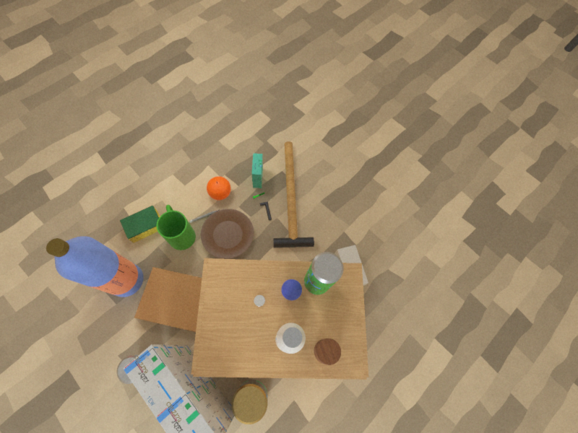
Relative to the camera, the box at pixel [170, 299] sits at a depth of 838mm.
Relative to the camera, the spot at pixel [219, 236] sits at a depth of 925mm.
Relative to the camera, the spot at pixel [164, 309] sits at a depth of 829mm.
Relative to the camera, the spot at pixel [400, 233] sits at a depth of 963mm.
